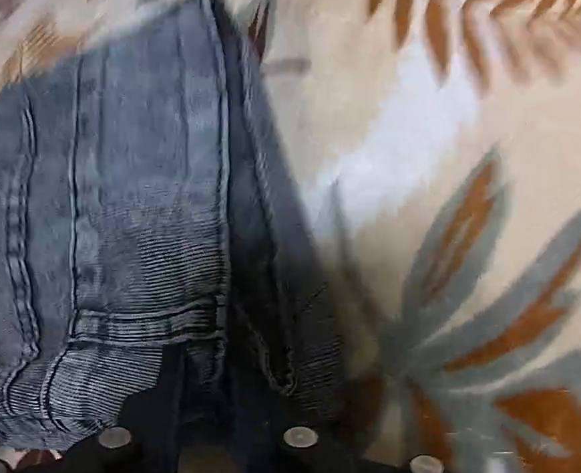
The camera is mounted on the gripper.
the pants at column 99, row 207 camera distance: 146 mm
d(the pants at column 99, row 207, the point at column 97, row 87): 61 mm
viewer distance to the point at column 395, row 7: 161 mm
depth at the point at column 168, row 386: 95 mm
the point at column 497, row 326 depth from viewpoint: 115 mm
